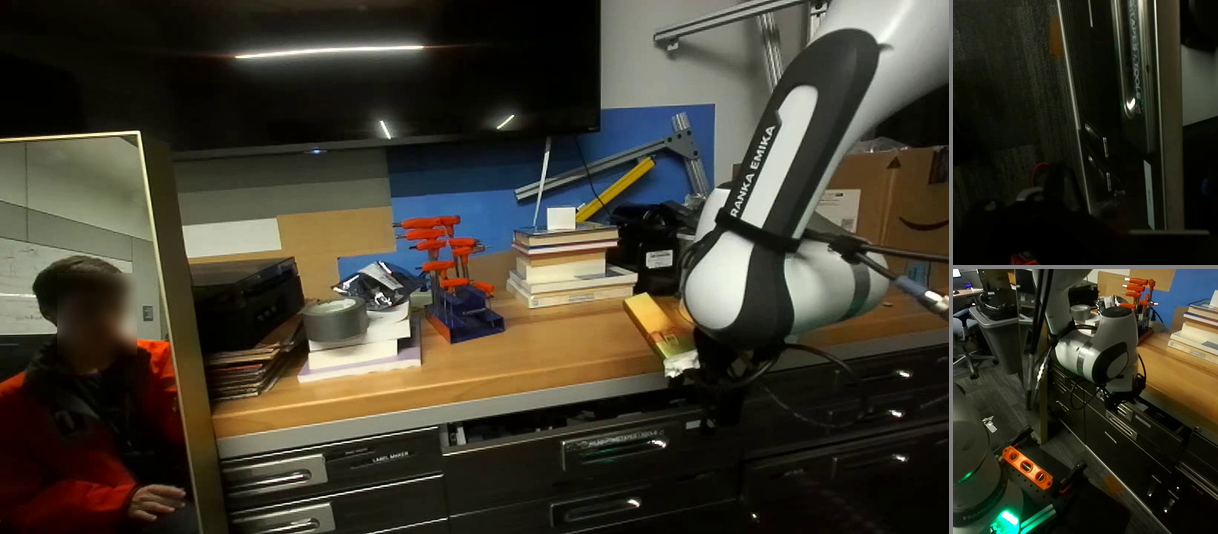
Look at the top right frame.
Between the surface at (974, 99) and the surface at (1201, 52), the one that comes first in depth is the surface at (1201, 52).
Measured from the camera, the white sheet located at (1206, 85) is 270 mm away.
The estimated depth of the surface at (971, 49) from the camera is 873 mm.
